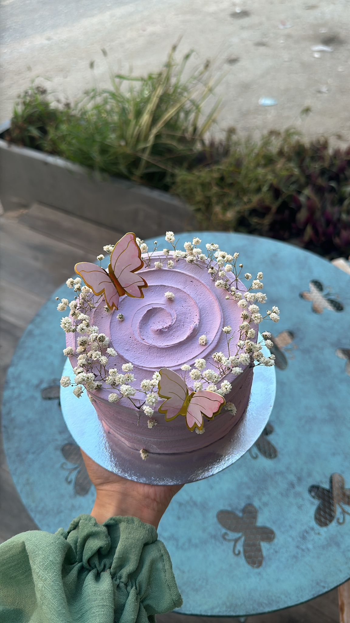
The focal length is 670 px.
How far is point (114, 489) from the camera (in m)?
0.531
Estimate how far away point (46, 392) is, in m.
0.636
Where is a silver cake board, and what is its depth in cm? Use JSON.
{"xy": [169, 462], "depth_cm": 51.7}
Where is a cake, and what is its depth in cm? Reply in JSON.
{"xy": [164, 342], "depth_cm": 49.5}
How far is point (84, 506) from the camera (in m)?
0.564
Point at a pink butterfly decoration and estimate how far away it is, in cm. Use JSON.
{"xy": [116, 273], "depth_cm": 49.5}
